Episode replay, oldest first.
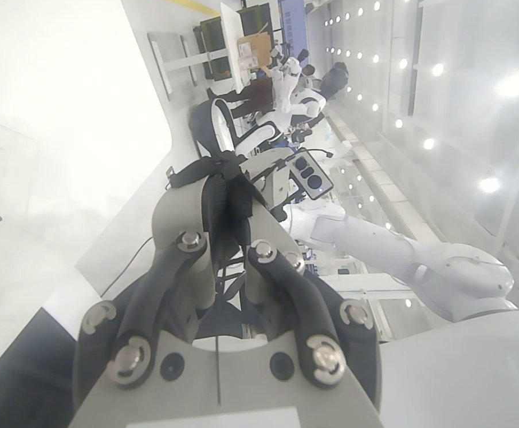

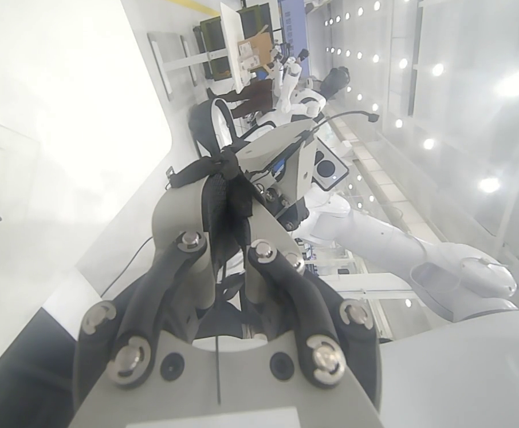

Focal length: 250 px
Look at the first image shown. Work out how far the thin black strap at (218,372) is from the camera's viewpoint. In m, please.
Approximately 0.064 meters.

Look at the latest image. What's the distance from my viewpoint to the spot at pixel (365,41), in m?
5.946 meters from the camera.

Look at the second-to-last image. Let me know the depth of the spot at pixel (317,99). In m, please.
About 2.149 meters from the camera.

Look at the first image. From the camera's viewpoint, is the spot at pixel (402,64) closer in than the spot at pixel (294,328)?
no

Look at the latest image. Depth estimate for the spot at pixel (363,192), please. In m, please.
Maybe 6.308 meters.

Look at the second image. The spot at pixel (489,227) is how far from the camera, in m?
About 4.456 meters.

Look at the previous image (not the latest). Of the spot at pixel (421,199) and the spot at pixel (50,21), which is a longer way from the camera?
The spot at pixel (421,199), I'd say.

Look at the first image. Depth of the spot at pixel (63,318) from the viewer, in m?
0.644 meters from the camera.

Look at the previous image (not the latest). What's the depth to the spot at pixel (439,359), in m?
Somewhere near 0.370 meters.

